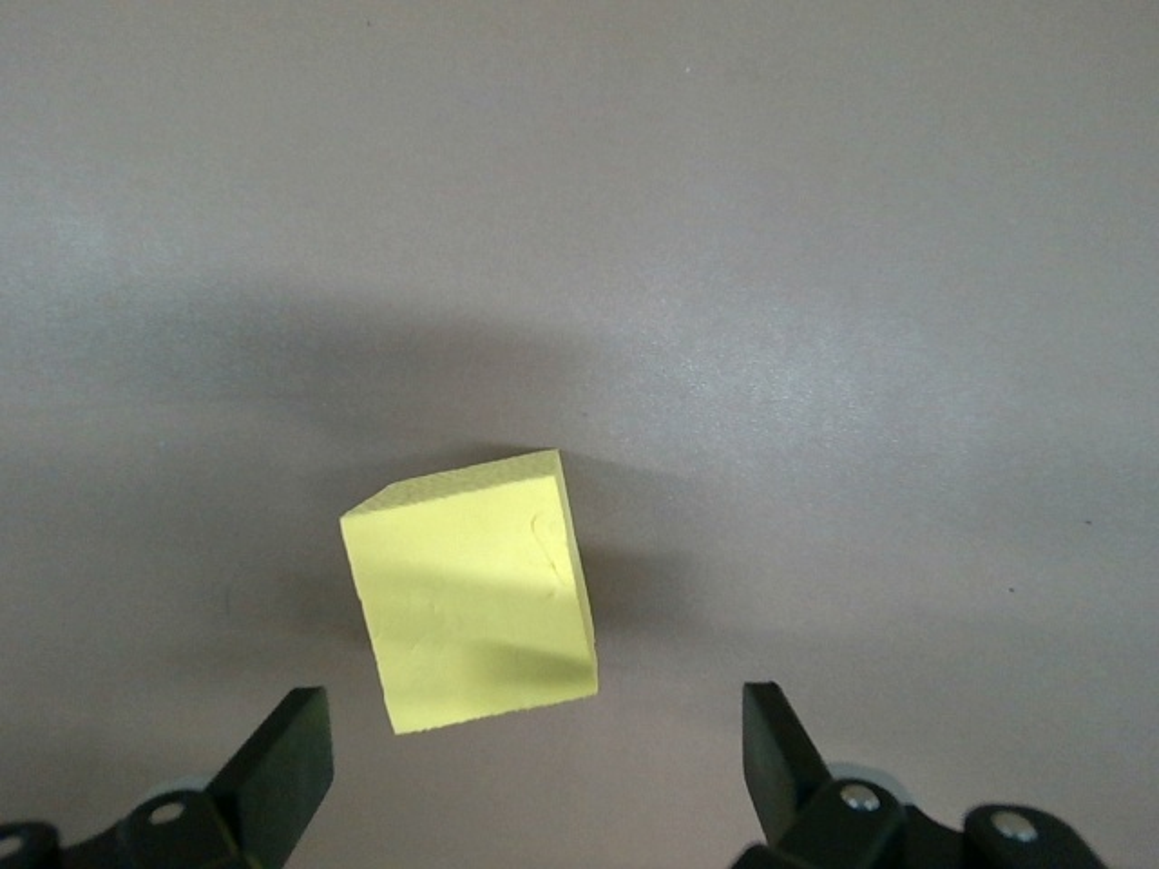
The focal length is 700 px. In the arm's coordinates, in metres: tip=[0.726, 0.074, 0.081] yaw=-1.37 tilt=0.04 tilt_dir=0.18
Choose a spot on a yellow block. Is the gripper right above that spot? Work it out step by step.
Yellow block: at (473, 591)
Spot straight below the gripper: (542, 651)
Error right in the image ~ -0.018 m
Error up in the image ~ 0.017 m
Image right, in the arm's axes = (cos(yaw), sin(yaw)) = (cos(-1.37), sin(-1.37)) = (0.199, -0.980)
Image up, in the arm's axes = (-sin(yaw), cos(yaw)) = (0.980, 0.199)
Move = error right * image right + error up * image up = -0.018 * (0.199, -0.980) + 0.017 * (0.980, 0.199) = (0.013, 0.021) m
New position = tip + move = (0.726, 0.074) + (0.013, 0.021) = (0.739, 0.095) m
Distance to move = sqrt(0.013**2 + 0.021**2) = 0.025 m
Lined up (within 0.02 m)? 0.025 >= 0.02, so no
